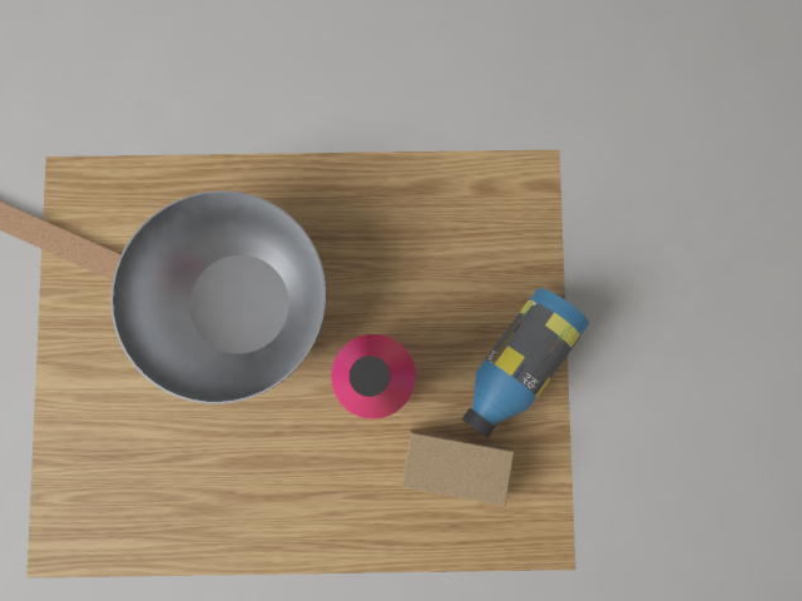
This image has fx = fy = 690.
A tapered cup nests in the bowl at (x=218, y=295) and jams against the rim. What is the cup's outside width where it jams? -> Approx. 18.5cm
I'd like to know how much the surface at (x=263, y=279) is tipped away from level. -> Approx. 0 degrees
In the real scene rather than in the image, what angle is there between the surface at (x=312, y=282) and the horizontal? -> Approx. 53 degrees
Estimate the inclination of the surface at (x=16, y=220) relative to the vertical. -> Approx. 90 degrees
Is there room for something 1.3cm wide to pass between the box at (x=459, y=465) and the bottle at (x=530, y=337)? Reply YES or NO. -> NO
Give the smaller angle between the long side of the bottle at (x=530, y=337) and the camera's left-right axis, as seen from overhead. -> Approx. 53 degrees
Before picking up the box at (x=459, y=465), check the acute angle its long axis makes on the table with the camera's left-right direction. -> Approx. 11 degrees
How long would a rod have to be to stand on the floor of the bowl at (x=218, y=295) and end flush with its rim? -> Approx. 7.2cm
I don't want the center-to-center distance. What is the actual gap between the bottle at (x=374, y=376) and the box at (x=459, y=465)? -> Approx. 2.5cm
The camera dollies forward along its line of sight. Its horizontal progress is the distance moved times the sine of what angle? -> Approx. 6 degrees
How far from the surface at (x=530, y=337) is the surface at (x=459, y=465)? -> Approx. 13.3cm
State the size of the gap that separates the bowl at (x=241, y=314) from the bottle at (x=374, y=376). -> Approx. 2.7cm
